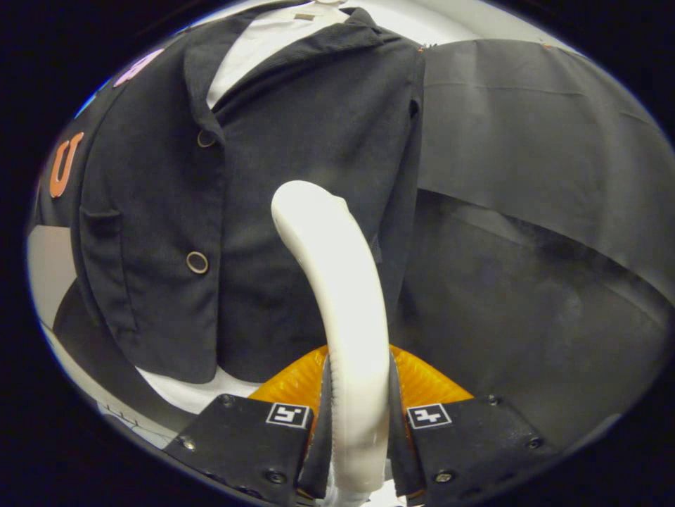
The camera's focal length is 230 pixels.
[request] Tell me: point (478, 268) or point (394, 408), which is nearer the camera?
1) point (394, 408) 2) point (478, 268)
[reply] 1
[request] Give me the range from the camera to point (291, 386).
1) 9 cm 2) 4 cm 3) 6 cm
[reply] 1
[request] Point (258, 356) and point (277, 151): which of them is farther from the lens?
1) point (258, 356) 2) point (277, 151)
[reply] 1
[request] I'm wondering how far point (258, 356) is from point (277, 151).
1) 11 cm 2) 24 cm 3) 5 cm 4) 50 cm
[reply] 2
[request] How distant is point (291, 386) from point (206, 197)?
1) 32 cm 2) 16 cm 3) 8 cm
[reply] 2
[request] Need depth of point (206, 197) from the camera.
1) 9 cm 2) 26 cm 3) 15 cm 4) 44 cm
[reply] 3
